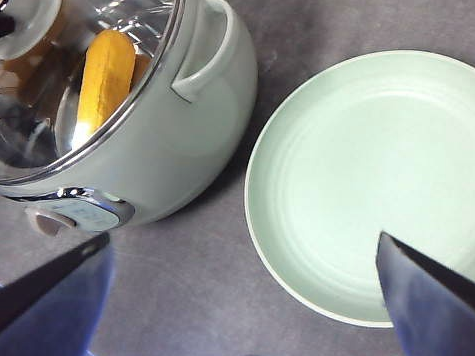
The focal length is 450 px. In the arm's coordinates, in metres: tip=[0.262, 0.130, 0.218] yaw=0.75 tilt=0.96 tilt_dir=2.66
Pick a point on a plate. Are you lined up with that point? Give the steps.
Plate: pixel (389, 178)
Where the gripper would land, going straight down: (366, 331)
Error right in the picture ≈ 0.027 m
Error up in the picture ≈ 0.106 m
Picture right, in the arm's axes = (cos(yaw), sin(yaw)) = (cos(0.75), sin(0.75)) = (0.732, 0.682)
Picture up, in the arm's axes = (-sin(yaw), cos(yaw)) = (-0.682, 0.732)
Move = error right × picture right + error up × picture up = 0.027 × (0.732, 0.682) + 0.106 × (-0.682, 0.732) = (-0.053, 0.096) m
Target = tip + move = (0.262, 0.130) + (-0.053, 0.096) = (0.209, 0.226) m
Length of the move = √((-0.053)² + 0.096²) = 0.110 m
Lined up (within 0.02 m)? 0.110 ≥ 0.02, so no
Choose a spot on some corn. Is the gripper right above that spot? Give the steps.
Corn: pixel (105, 78)
Where the gripper would land, going straight down: (366, 331)
Error right in the picture ≈ -0.191 m
Error up in the picture ≈ 0.213 m
Picture right, in the arm's axes = (cos(yaw), sin(yaw)) = (cos(0.75), sin(0.75)) = (0.732, 0.682)
Picture up, in the arm's axes = (-sin(yaw), cos(yaw)) = (-0.682, 0.732)
Move = error right × picture right + error up × picture up = -0.191 × (0.732, 0.682) + 0.213 × (-0.682, 0.732) = (-0.285, 0.026) m
Target = tip + move = (0.262, 0.130) + (-0.285, 0.026) = (-0.023, 0.156) m
Length of the move = √((-0.285)² + 0.026²) = 0.286 m
Lined up (within 0.02 m)? 0.286 ≥ 0.02, so no
